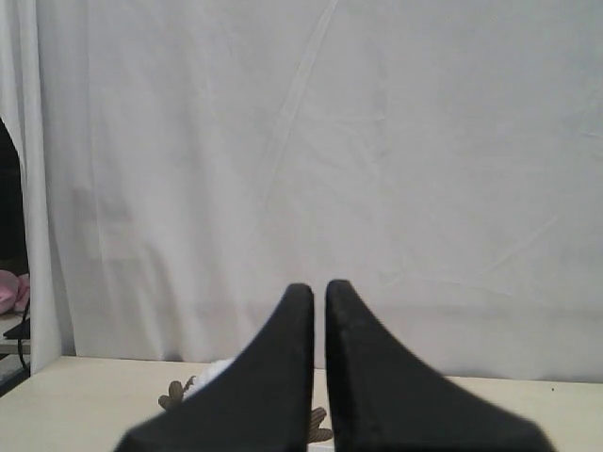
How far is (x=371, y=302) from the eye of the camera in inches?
31.82

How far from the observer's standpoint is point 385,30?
0.716 metres

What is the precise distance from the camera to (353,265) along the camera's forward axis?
2.629ft

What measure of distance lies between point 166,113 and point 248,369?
0.811 metres

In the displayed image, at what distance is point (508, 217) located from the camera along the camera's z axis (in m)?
0.727

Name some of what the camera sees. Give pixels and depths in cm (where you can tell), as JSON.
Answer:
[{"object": "plush snowman", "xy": [215, 370]}, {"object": "white curtain", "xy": [396, 141], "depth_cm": 74.4}, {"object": "pale table", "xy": [537, 414], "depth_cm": 68.5}]

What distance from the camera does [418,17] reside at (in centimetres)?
70.2

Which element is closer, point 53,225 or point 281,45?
point 281,45

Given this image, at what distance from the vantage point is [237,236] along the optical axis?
0.845 m

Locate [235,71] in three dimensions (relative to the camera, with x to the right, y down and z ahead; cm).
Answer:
(-11.0, -23.0, 78.3)

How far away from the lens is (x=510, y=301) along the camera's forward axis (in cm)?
75.1

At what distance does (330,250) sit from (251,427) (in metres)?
0.754

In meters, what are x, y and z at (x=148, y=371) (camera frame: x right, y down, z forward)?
(-0.293, 0.316, 0.902)

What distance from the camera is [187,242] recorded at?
0.872 m

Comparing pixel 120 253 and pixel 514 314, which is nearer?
pixel 514 314

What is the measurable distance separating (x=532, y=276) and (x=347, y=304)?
2.396 feet

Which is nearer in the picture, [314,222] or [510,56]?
[510,56]
